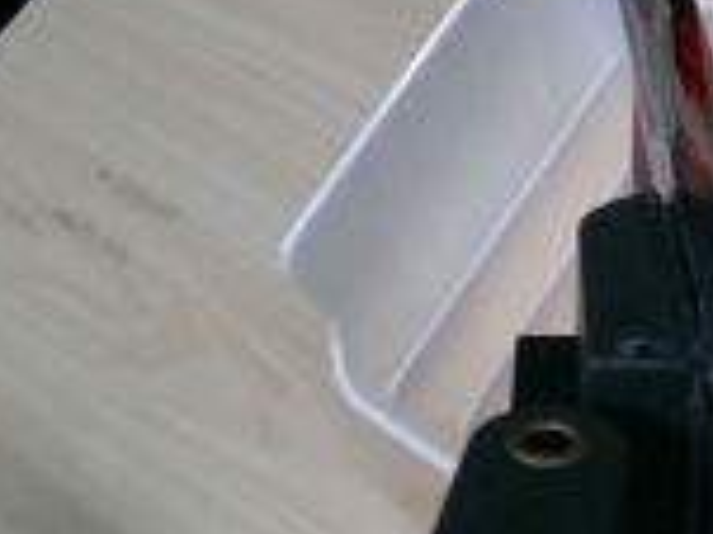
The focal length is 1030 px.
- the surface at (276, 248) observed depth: 41 cm
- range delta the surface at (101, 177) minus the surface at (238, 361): 7 cm
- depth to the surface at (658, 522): 8 cm
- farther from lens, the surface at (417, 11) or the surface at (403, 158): the surface at (417, 11)
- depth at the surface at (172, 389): 41 cm
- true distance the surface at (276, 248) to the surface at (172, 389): 6 cm
